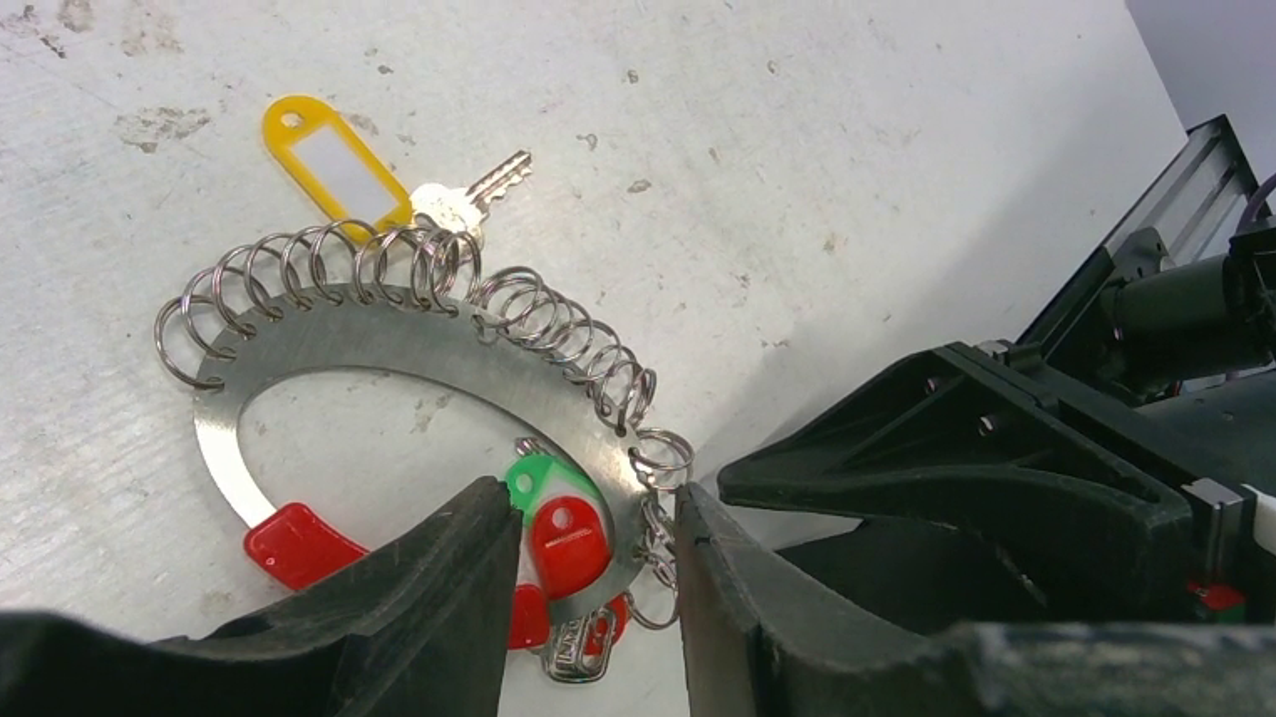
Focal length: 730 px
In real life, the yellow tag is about 4.4cm long.
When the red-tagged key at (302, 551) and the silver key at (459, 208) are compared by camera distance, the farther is the silver key.
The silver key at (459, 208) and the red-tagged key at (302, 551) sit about 11.1cm from each other.
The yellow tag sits 20.3cm from the camera.
